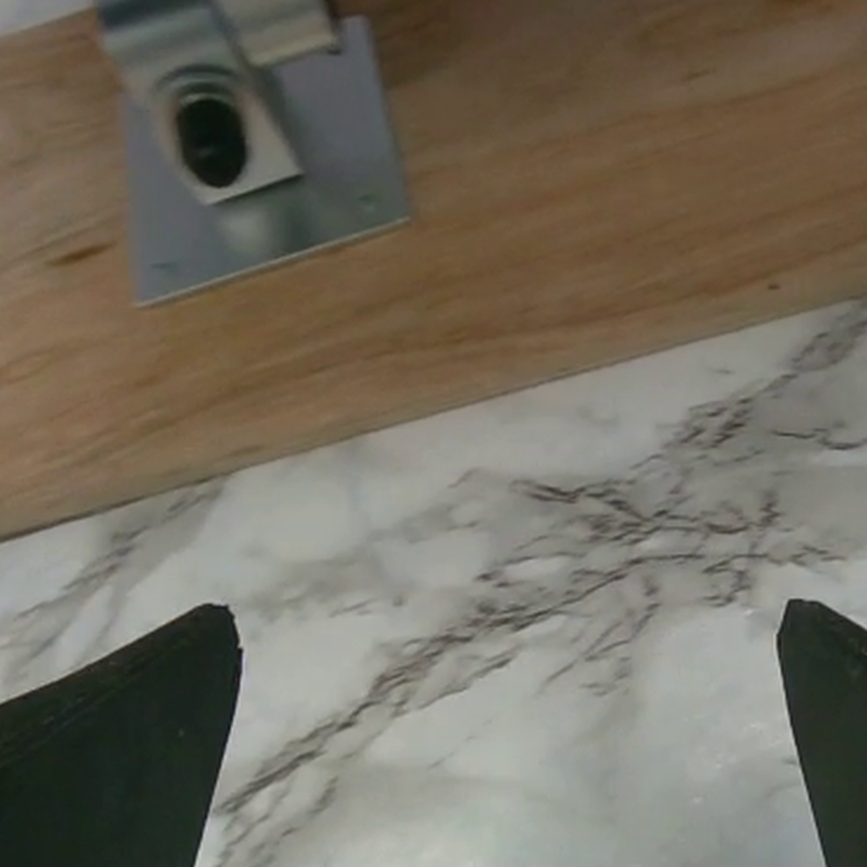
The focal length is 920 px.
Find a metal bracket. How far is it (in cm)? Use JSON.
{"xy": [262, 147], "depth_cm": 29.4}
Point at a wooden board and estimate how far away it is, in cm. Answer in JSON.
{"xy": [670, 143], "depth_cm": 30.2}
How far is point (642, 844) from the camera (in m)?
0.238
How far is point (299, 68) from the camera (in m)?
0.333
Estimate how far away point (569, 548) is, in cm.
27.0
